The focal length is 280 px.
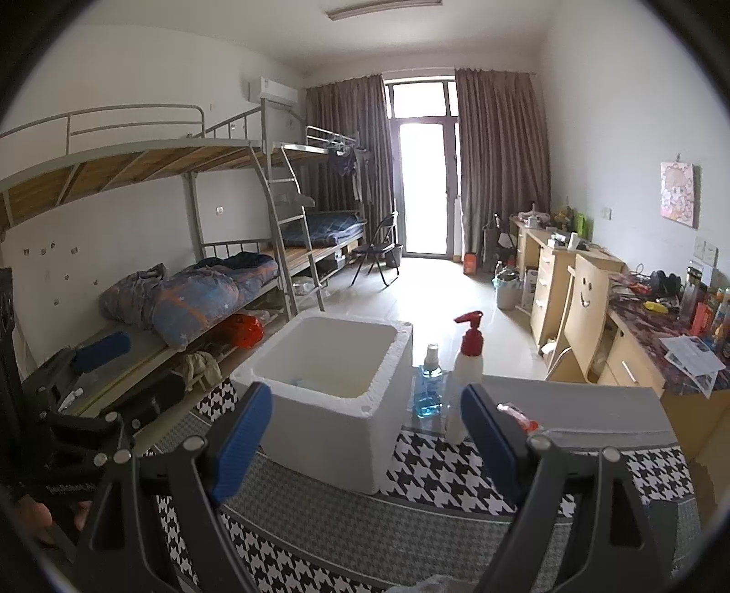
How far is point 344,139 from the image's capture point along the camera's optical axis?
2792mm

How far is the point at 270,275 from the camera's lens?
1892mm

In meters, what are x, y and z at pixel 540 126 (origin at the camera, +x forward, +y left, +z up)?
(2.375, -2.174, 2.287)

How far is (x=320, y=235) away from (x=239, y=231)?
0.918 m

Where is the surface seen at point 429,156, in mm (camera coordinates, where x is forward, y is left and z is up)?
(3245, -850, 2055)

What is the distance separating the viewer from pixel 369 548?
0.736ft

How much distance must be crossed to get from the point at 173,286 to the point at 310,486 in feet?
4.377

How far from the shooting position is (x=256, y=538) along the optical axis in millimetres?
229

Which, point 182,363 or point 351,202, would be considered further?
point 351,202

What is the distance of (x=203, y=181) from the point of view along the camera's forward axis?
215.0cm

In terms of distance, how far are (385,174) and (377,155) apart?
0.941 feet

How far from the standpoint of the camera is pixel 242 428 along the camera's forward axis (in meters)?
0.085

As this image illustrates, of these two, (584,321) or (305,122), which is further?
(305,122)

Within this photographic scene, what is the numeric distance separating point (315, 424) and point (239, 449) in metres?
0.183

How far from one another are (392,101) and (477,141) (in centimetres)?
130.2

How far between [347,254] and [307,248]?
131.1 centimetres

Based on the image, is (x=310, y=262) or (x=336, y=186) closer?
(x=310, y=262)

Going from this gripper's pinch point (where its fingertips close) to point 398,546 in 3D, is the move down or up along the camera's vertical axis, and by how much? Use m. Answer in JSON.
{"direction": "down", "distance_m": 0.222}

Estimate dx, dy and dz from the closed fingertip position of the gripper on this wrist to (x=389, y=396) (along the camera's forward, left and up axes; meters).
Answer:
(0.142, -0.023, -0.049)

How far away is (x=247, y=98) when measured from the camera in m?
2.349

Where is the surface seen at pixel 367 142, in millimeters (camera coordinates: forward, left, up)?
(3230, -32, 2238)

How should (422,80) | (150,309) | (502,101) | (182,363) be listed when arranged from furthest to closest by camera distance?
1. (422,80)
2. (502,101)
3. (182,363)
4. (150,309)

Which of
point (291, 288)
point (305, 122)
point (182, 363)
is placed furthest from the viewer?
point (305, 122)

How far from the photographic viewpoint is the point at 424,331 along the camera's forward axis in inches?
82.55

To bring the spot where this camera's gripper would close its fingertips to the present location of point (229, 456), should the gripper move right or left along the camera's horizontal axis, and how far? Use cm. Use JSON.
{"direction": "left", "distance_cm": 4.4}

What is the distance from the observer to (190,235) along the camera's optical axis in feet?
7.044

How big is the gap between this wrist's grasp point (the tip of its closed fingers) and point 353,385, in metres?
0.288
